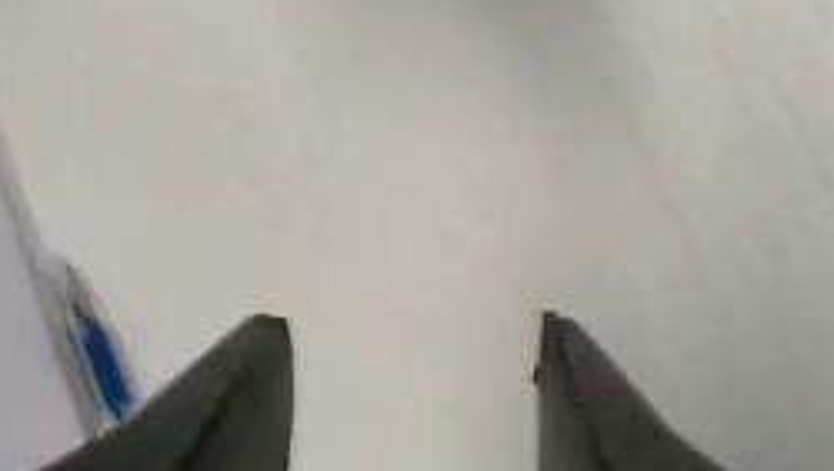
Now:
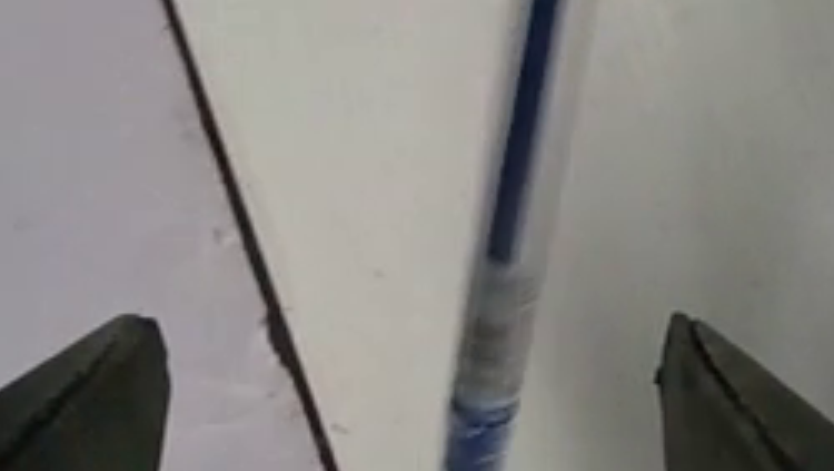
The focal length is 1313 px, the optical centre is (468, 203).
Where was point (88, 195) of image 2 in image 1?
out of view
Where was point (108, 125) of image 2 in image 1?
out of view
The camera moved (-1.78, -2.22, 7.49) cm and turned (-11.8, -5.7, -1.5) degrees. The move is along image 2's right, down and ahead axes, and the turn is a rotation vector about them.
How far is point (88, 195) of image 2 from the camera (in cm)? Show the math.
Match in image 1: out of view, so can't triangulate
Depth: about 38.9 cm
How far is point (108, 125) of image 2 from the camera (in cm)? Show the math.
Match in image 1: out of view, so can't triangulate
Depth: about 38.0 cm
